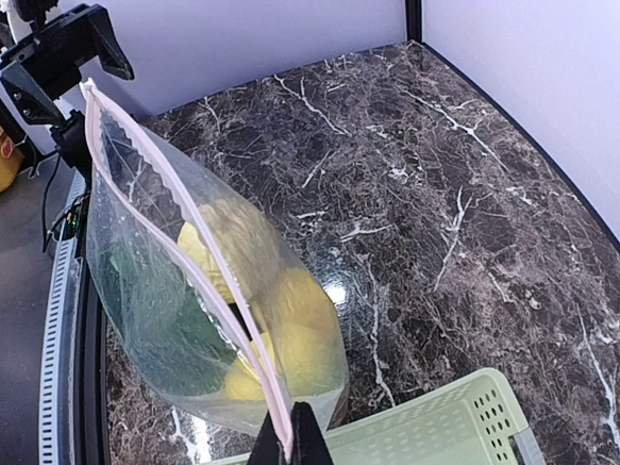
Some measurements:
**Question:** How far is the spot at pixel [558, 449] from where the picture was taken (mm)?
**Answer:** It's roughly 270mm from the lens.

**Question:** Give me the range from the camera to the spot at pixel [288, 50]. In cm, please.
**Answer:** That's 76.1cm.

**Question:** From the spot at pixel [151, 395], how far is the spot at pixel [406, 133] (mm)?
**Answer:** It comes to 530mm.

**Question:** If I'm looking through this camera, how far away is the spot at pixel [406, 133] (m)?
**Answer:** It's about 0.567m away.

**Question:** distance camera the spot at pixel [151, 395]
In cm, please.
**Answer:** 37.4cm from the camera.

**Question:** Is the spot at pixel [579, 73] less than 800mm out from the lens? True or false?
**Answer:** True

